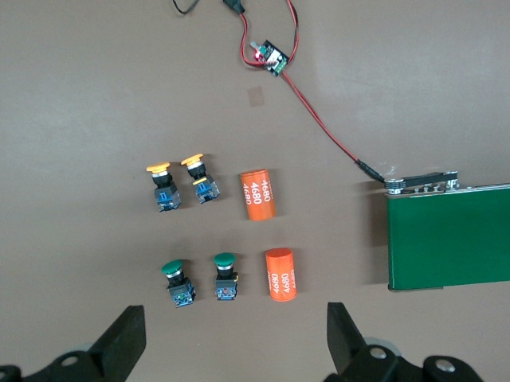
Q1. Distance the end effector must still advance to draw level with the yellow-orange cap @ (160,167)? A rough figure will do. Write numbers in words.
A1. thirty-four centimetres

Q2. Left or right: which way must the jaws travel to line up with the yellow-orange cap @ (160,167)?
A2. left

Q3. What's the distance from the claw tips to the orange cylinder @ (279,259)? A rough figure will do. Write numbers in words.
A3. thirty-five centimetres

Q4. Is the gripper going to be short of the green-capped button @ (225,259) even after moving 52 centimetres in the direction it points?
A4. no

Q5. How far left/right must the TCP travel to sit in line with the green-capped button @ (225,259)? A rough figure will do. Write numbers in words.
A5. five centimetres left

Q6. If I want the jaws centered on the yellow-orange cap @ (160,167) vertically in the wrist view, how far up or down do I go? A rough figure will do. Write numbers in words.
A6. eight centimetres up

